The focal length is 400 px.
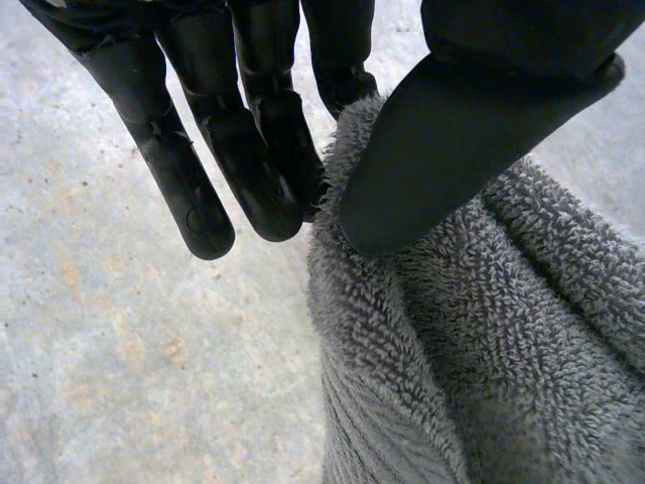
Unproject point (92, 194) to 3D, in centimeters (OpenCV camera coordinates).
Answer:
(-40.7, -9.0, 69.2)

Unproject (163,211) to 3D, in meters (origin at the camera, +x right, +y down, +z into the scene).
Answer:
(-0.285, -0.061, 0.705)

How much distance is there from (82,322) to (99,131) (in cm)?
34.6

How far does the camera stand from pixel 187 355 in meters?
0.65

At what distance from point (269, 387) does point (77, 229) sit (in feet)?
1.40

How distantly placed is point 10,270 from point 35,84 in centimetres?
35.0

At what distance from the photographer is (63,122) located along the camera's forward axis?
715mm

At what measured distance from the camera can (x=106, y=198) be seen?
27.35 inches

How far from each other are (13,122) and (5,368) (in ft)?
1.39

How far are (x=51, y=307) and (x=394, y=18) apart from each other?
0.92 m

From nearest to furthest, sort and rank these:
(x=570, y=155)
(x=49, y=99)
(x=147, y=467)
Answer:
(x=147, y=467) → (x=49, y=99) → (x=570, y=155)

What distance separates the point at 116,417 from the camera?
0.61 m

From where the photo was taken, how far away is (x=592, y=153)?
914 mm

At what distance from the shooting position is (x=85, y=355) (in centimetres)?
62.5

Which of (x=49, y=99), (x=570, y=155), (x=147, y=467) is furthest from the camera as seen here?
(x=570, y=155)

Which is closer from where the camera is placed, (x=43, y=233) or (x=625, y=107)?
(x=43, y=233)

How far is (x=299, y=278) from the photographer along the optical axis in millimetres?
719

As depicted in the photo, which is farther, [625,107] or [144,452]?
[625,107]

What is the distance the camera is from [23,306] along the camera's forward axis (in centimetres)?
62.8

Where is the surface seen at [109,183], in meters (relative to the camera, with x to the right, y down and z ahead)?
(-0.382, -0.111, 0.702)

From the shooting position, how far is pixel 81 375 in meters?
0.62

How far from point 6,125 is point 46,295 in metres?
0.32
